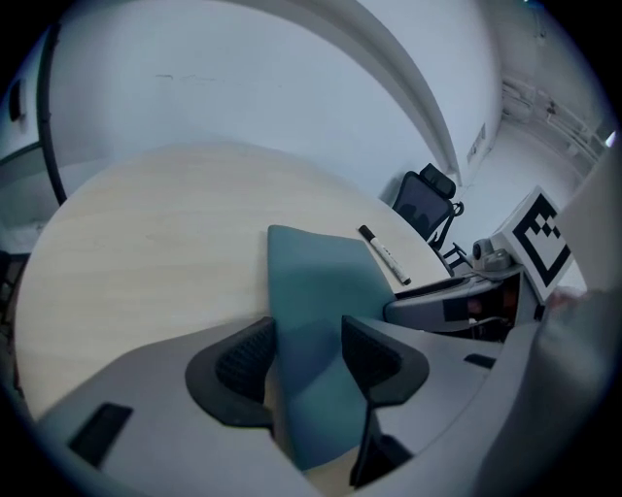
the surface at [447, 239] camera range = 188 centimeters.
the black-and-white marker located at [384, 253] to the surface at [447, 239] straight line = 264 centimeters.
depth to the surface at [290, 191] = 33 centimeters.
the teal notebook located at [321, 291] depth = 13 centimeters.
less depth (the black-and-white marker located at [384, 253] vs the surface at [410, 309]) = The surface at [410, 309].
range to the surface at [285, 166] = 48 centimeters.
